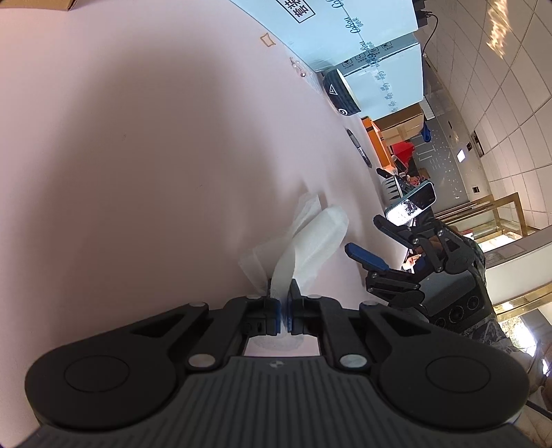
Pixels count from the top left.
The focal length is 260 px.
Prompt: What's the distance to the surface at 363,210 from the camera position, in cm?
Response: The camera is 42.3 cm from the surface at 363,210.

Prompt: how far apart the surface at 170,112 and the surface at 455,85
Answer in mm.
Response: It comes to 5955 mm.

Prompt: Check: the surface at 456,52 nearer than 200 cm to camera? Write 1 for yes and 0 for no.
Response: 0

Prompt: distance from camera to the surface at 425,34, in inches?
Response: Depth: 143.2 in.

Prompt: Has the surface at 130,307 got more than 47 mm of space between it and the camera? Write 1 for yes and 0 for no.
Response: 1

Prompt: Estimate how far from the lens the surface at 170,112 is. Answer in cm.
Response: About 13.4 cm from the camera.

